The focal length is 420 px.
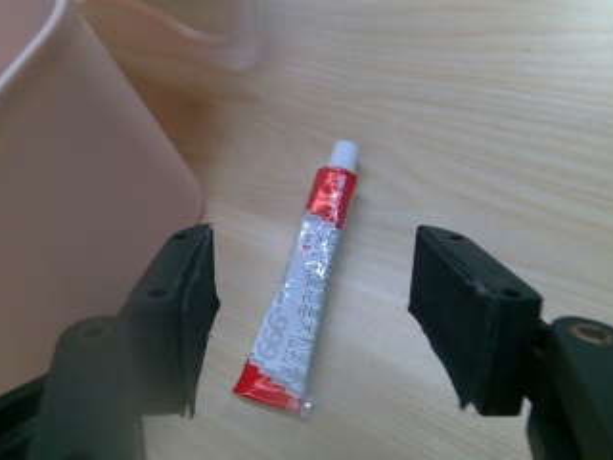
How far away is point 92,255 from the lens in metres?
0.16

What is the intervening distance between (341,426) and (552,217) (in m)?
0.13

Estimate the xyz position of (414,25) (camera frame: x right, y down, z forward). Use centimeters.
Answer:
(6.6, -12.5, 25.9)

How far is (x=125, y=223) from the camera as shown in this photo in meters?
0.17

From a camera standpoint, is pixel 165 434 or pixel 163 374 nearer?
pixel 163 374

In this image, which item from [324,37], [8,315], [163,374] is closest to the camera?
[163,374]

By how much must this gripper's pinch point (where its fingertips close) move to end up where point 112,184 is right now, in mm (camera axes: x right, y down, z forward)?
(-76, -24, 44)

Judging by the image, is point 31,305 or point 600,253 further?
point 600,253

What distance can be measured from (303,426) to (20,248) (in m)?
0.13

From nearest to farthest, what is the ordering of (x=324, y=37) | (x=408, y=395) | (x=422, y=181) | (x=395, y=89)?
(x=408, y=395) < (x=422, y=181) < (x=395, y=89) < (x=324, y=37)

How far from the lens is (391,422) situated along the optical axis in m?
0.17

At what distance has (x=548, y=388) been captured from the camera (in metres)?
0.07

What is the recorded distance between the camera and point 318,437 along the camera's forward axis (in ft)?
0.58

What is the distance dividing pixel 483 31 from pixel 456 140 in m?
0.08

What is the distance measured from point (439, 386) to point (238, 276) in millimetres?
105

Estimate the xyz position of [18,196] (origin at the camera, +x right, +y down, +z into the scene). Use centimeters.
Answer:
(-8.9, -1.0, 12.2)

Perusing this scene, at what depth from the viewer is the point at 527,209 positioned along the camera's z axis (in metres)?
0.20

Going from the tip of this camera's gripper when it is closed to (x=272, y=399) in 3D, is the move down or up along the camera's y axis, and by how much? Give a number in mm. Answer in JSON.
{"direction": "down", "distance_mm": 64}

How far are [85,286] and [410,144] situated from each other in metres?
0.17

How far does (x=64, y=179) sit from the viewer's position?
13.5 centimetres

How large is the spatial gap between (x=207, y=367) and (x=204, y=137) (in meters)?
0.14

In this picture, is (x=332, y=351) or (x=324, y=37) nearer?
(x=332, y=351)

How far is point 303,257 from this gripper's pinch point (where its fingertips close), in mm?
81

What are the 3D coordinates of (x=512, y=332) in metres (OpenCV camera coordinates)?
(0.035, 0.018, 0.074)

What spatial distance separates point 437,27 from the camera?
255mm

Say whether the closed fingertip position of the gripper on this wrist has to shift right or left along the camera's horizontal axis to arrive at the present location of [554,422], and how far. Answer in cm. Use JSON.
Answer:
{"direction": "right", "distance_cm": 3.8}

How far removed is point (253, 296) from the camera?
206 millimetres
